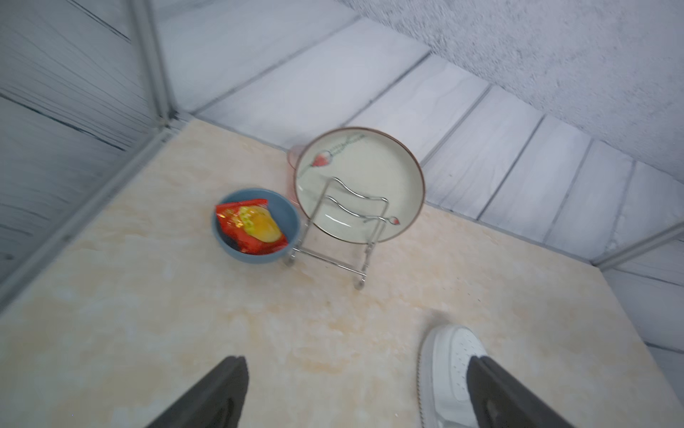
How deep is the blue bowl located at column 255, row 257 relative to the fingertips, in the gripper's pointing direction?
Around 19.7 cm forward.

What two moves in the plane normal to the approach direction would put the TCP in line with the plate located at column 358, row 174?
1.1 cm to the right and 0.9 cm up to line up with the plate located at column 358, row 174.

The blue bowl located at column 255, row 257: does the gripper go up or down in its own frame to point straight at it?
In the tool frame, the vertical direction toward the blue bowl located at column 255, row 257 is down.

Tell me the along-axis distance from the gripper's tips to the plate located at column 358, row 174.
Still 22.8 cm.

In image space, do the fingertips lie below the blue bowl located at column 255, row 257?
Yes.

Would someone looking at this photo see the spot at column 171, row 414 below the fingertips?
Yes.

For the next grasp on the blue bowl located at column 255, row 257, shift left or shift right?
My answer: left.

